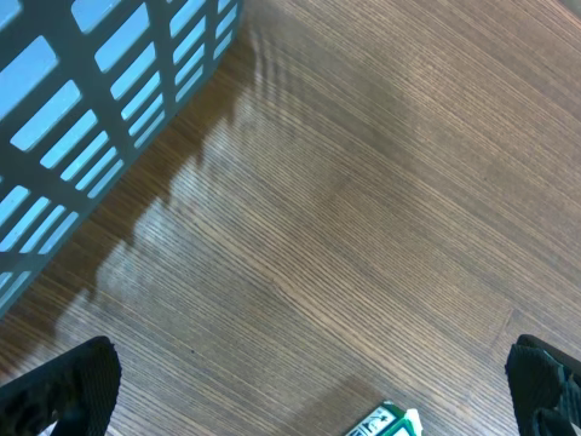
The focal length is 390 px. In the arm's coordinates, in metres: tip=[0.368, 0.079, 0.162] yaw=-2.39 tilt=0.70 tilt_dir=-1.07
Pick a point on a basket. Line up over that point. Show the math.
Basket: at (38, 135)
Spot straight below the gripper: (261, 324)
Error right in the image ≈ -0.084 m
Error up in the image ≈ 0.066 m
Image right, in the arm's axes = (cos(yaw), sin(yaw)) = (cos(-2.39), sin(-2.39)) = (-0.731, -0.683)
Image up, in the arm's axes = (-sin(yaw), cos(yaw)) = (0.683, -0.731)
Move = error right × image right + error up × image up = -0.084 × (-0.731, -0.683) + 0.066 × (0.683, -0.731) = (0.106, 0.009) m
New position = tip + move = (0.368, 0.079) + (0.106, 0.009) = (0.474, 0.088) m
Distance to move = √(0.106² + 0.009²) = 0.106 m
Lined up to begin with (within 0.02 m)? 0.106 ≥ 0.02, so no
